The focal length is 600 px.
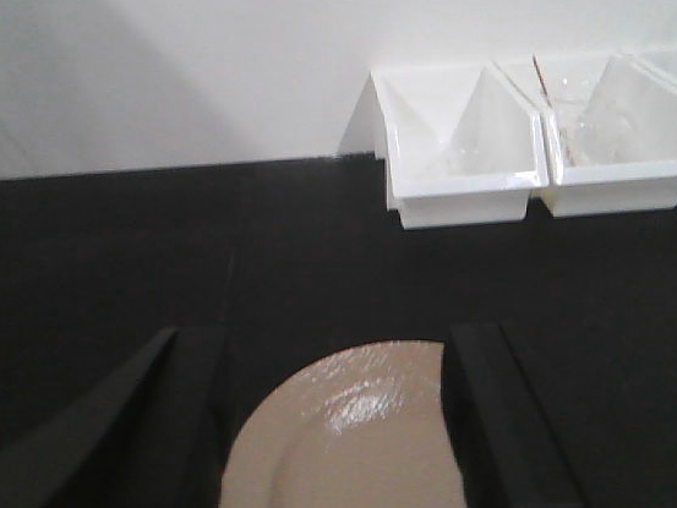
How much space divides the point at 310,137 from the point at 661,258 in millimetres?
441

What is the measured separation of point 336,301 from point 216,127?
354mm

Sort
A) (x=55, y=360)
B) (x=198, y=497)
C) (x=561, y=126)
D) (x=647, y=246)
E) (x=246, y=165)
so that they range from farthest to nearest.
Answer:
(x=246, y=165)
(x=561, y=126)
(x=647, y=246)
(x=55, y=360)
(x=198, y=497)

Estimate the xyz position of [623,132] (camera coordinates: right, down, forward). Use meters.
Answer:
(0.340, -0.145, 0.712)

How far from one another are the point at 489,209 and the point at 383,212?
0.12 m

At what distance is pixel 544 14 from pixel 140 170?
0.56 metres

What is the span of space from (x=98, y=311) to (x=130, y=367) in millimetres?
501

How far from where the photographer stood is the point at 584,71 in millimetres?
751

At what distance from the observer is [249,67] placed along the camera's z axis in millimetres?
743

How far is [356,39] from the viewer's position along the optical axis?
0.73 m

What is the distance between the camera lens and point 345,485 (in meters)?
0.37

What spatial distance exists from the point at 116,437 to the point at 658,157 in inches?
27.23

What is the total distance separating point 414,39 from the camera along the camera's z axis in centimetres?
73.1

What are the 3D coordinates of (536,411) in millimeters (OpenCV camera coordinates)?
(29, 23, 90)

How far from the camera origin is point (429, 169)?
0.75 meters

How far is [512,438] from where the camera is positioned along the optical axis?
8.5 cm

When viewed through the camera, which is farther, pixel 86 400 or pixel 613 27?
pixel 613 27

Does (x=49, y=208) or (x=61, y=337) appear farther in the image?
(x=49, y=208)

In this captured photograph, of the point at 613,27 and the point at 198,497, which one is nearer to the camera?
the point at 198,497

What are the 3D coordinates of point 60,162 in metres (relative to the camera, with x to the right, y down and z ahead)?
(-0.371, -0.123, 0.802)

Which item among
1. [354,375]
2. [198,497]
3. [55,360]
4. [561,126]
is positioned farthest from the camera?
[561,126]

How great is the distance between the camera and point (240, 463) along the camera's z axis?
0.36 m

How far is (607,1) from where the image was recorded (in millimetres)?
716
